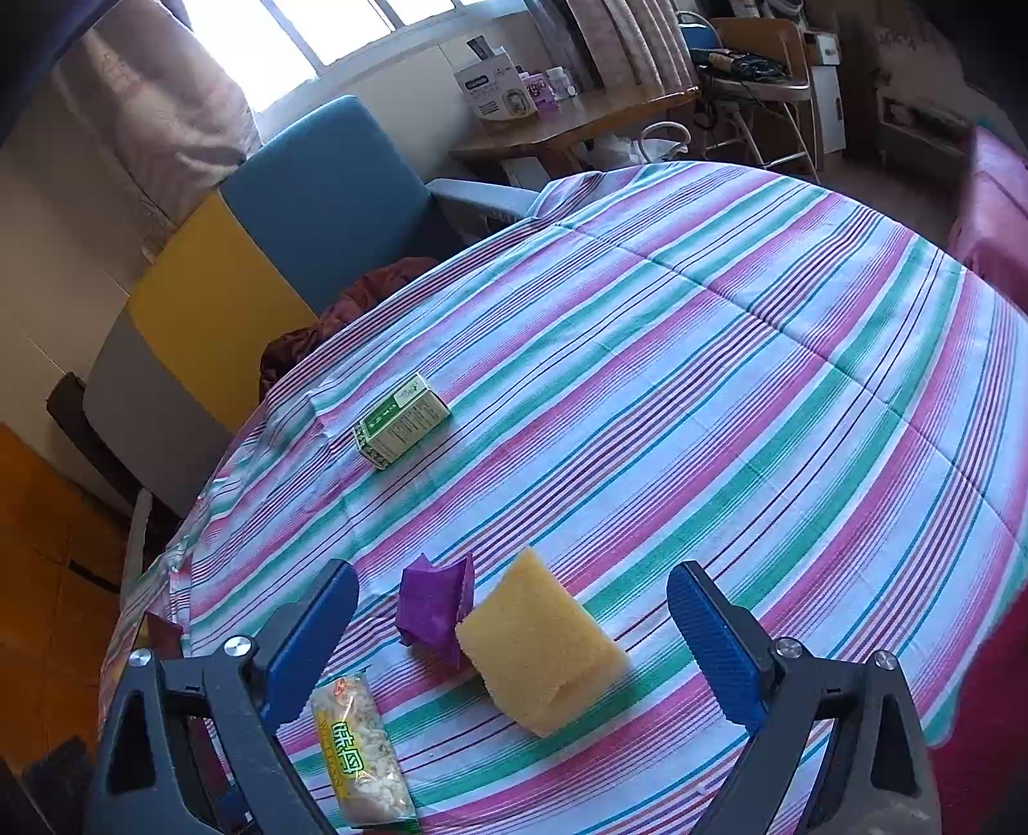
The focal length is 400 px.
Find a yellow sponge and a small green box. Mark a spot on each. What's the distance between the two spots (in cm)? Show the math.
Yellow sponge: pixel (540, 649), depth: about 14.3 cm
Small green box: pixel (401, 421), depth: about 27.8 cm
Offset in the image plane: about 13.5 cm
Depth offset = 27.8 - 14.3 = 13.5 cm
Straight-line distance = sqrt(offset in the image plane^2 + depth offset^2) = sqrt(13.5^2 + 13.5^2) = 19.1 cm
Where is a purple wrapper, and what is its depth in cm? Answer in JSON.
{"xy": [434, 607], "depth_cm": 17.8}
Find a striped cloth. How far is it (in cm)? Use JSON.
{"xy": [739, 360], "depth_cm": 21.4}
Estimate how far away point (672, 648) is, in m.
0.15
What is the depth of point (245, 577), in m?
0.30
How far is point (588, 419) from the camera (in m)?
0.24
